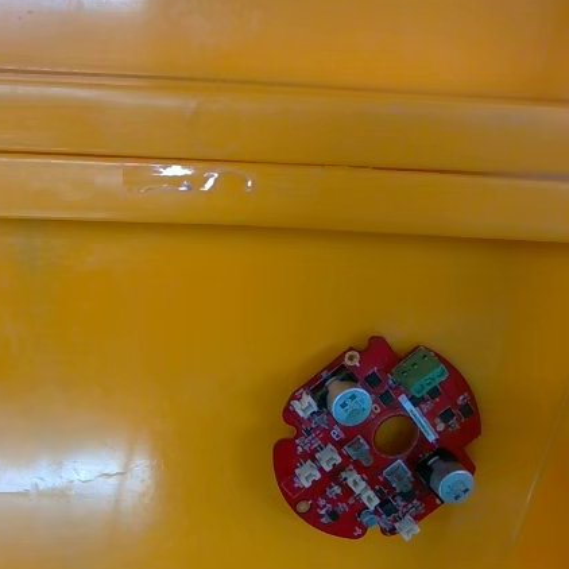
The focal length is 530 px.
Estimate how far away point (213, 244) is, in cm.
19.7
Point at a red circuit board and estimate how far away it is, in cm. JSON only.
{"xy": [448, 414], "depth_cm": 22.5}
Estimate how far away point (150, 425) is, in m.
0.229
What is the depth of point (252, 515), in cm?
25.1
